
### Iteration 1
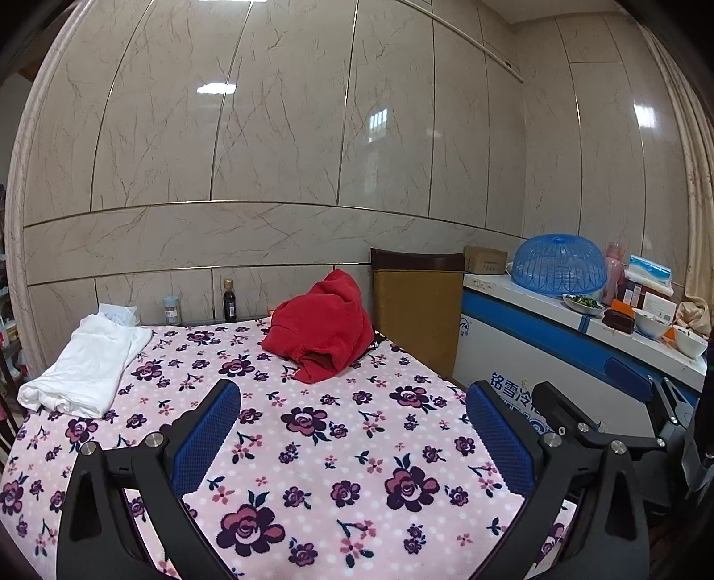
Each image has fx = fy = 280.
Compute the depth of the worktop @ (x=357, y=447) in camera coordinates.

14.2 inches


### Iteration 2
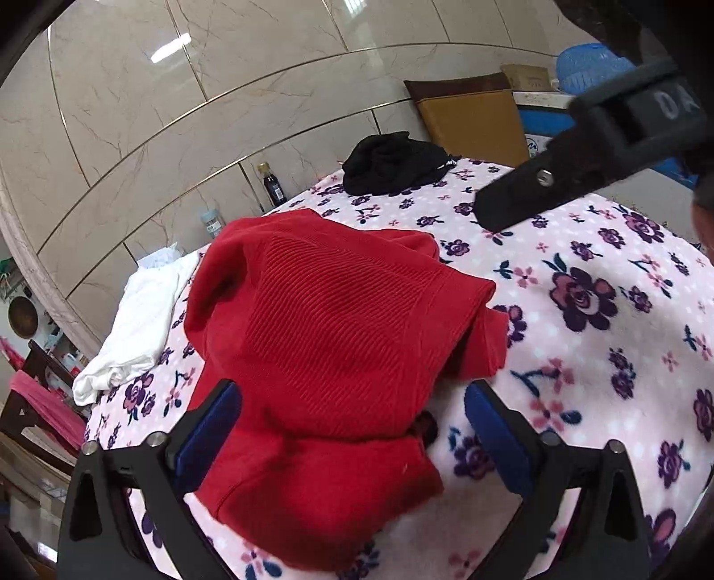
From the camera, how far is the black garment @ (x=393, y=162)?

17.2 inches

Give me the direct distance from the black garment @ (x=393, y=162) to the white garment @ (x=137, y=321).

21.9 inches

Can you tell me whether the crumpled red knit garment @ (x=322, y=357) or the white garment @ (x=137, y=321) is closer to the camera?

the crumpled red knit garment

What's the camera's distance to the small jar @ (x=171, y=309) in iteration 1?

26.3 inches

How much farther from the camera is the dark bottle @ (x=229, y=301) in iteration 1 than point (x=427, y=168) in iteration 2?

12.5 inches


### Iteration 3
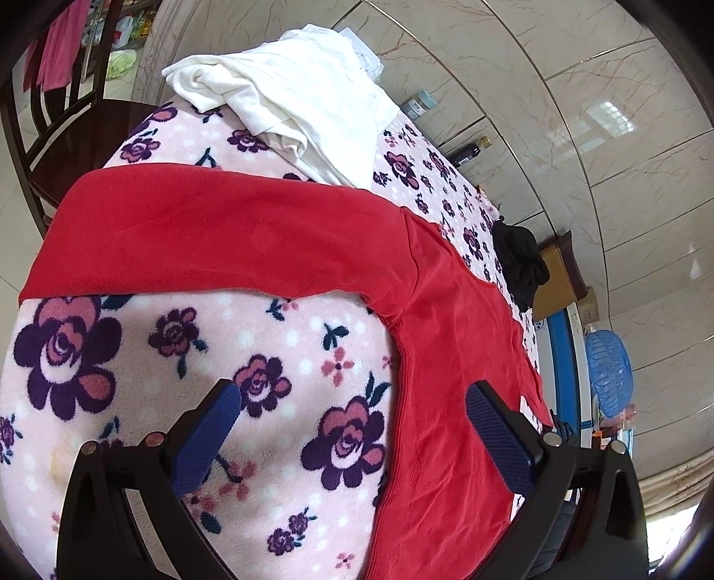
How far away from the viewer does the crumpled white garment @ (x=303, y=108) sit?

8.1 inches

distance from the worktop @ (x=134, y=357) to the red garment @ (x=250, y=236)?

4.2 inches

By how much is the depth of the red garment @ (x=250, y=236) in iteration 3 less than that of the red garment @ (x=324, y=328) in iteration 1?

14.7 inches

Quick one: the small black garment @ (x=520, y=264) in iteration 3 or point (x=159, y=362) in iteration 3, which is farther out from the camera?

the small black garment @ (x=520, y=264) in iteration 3

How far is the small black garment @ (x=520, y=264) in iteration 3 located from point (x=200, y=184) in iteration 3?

24.7 inches

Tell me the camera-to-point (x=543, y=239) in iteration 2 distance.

9.5 inches

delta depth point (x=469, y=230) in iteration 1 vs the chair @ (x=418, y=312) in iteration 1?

6.4 inches

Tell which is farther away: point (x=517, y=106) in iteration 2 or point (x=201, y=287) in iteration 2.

point (x=517, y=106) in iteration 2

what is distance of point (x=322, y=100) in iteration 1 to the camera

28.2 inches

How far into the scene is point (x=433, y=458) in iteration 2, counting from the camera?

5.4 inches

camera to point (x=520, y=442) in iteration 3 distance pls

2.6 inches

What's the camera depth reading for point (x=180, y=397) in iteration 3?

4.9 inches

